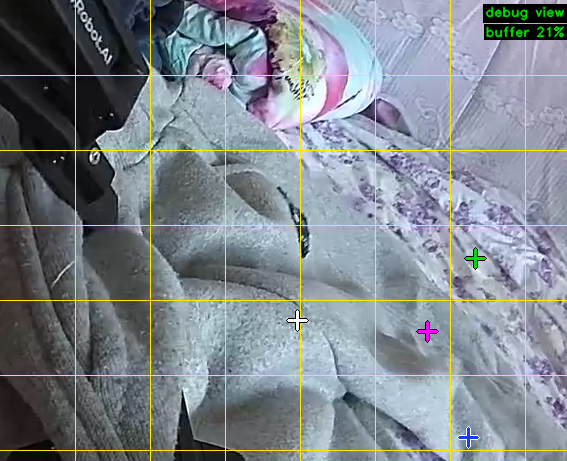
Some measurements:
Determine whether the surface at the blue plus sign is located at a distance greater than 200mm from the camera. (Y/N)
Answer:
Y.
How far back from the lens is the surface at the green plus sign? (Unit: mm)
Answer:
Approximately 710mm.
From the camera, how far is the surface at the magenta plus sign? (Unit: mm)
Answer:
Approximately 447mm.
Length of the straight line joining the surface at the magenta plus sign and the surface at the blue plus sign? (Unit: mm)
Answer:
Approximately 118mm.
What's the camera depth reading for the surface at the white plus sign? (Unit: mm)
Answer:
Approximately 244mm.
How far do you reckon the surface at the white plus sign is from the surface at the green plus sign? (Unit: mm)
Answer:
Approximately 535mm.
